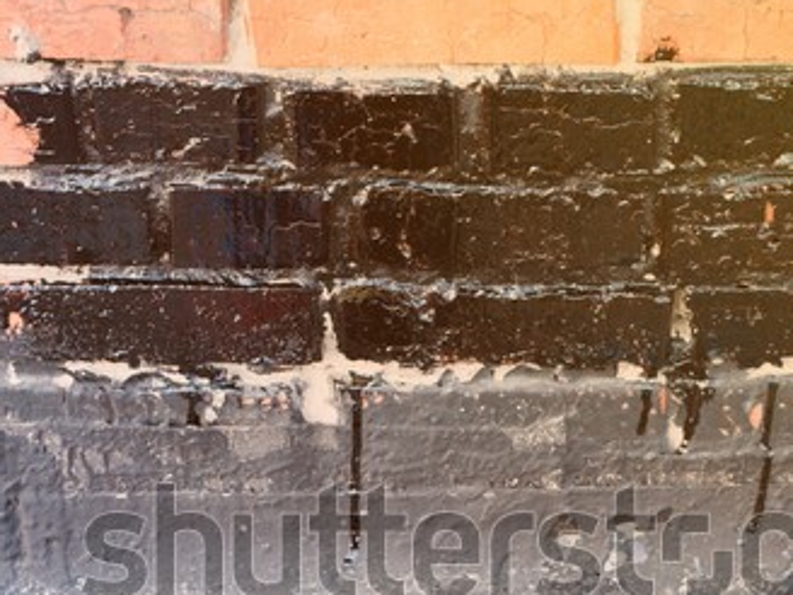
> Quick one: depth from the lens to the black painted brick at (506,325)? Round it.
I'd say 1.6 m.
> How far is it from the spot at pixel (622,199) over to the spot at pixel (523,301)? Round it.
0.1 m
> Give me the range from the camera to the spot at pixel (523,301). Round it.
1.6 m, roughly.
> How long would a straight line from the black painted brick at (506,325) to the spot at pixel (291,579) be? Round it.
About 0.3 m apart.
